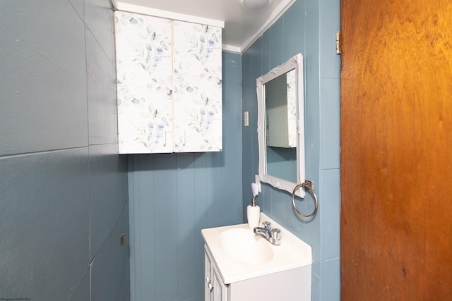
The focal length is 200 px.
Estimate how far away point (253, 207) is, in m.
1.36
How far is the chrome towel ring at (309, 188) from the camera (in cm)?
101.0
